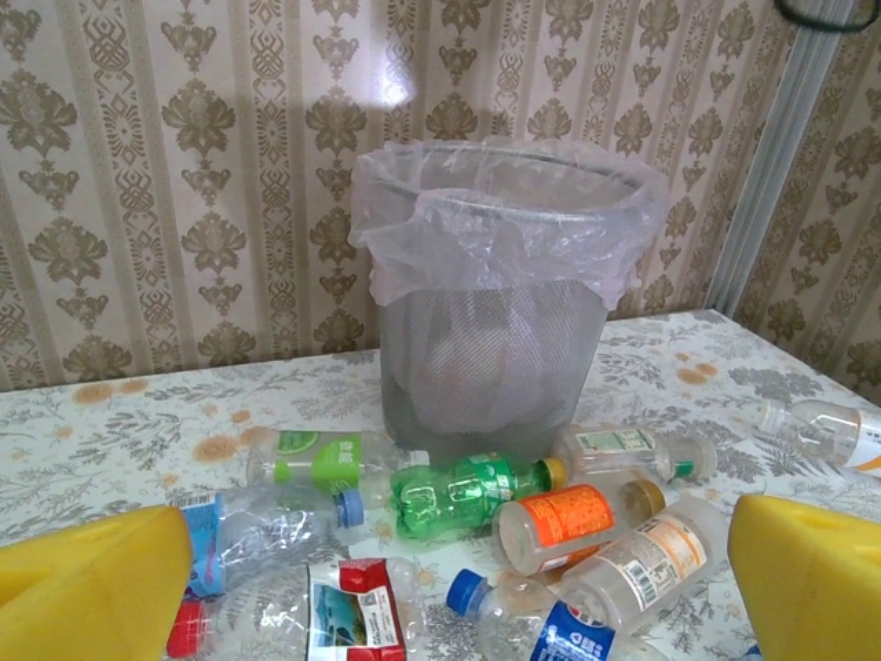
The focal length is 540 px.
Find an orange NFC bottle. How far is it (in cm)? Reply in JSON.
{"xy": [545, 530], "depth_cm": 41.3}
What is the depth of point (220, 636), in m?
0.357
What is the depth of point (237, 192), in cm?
59.2
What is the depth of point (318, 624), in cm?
34.8
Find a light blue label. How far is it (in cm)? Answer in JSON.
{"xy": [200, 510], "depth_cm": 41.8}
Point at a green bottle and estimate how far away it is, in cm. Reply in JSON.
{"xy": [460, 496], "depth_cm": 45.1}
